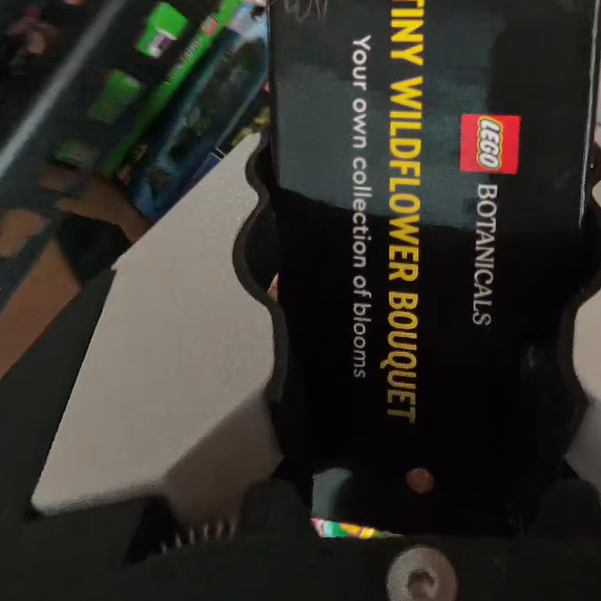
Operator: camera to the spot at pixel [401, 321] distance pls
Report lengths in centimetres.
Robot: 10.9
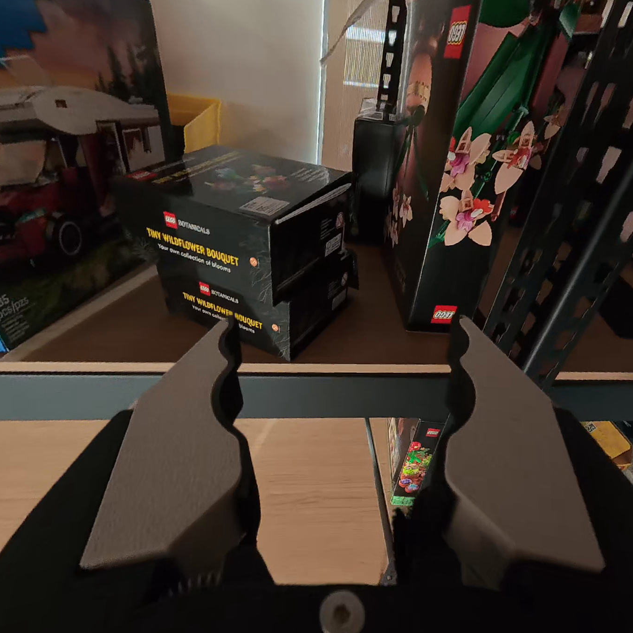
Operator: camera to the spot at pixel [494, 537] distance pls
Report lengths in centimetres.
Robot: 5.6
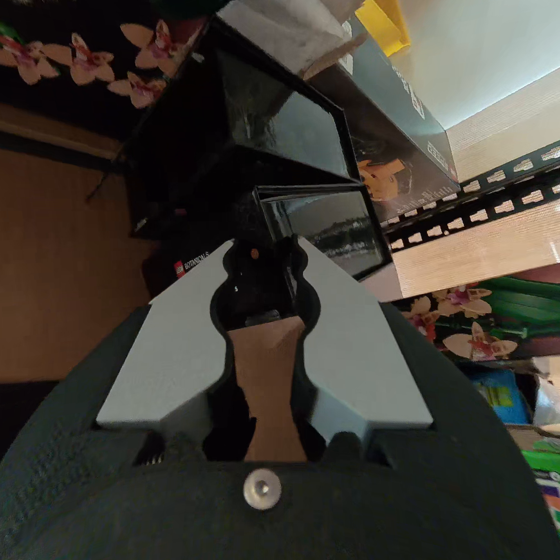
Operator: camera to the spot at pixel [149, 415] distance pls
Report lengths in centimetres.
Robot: 6.3
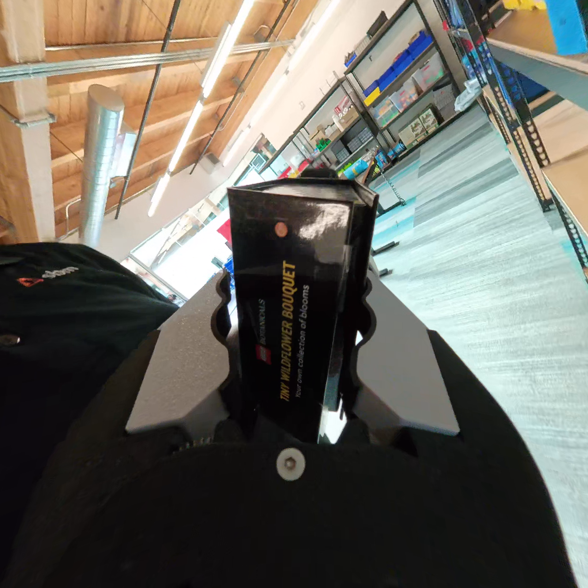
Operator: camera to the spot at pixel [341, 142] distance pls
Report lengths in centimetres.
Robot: 496.0
